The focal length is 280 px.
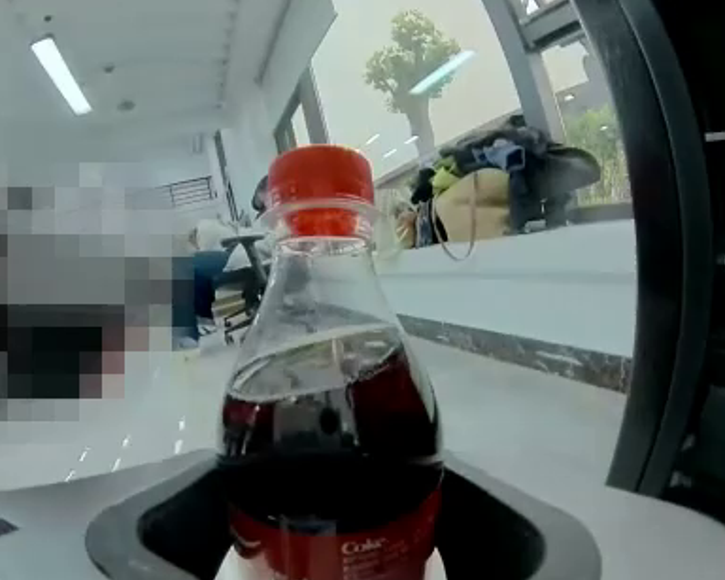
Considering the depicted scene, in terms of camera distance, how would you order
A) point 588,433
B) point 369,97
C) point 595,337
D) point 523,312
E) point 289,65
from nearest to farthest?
1. point 588,433
2. point 595,337
3. point 523,312
4. point 369,97
5. point 289,65

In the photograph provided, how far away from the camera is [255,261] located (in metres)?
1.542

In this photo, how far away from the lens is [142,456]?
0.619 m

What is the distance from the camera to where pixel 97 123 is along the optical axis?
2.335 m

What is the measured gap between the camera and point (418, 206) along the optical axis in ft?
3.739

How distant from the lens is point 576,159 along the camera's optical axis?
0.684 meters

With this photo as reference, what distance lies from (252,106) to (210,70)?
0.726 metres

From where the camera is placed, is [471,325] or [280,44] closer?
[471,325]

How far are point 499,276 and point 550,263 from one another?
166mm

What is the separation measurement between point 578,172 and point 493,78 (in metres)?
0.537

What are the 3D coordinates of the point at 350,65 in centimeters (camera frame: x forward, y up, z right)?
(159.6, 145.0, -5.0)

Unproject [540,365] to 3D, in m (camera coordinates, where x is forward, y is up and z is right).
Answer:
(0.744, -0.209, 0.516)

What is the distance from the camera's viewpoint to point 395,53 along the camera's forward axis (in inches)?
51.04

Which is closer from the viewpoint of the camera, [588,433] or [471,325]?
[588,433]

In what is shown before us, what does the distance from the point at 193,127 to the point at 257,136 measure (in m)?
1.370

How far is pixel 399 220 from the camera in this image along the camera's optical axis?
1142 mm

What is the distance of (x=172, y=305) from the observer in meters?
1.568

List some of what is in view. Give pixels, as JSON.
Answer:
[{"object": "soda bottle", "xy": [329, 490]}]
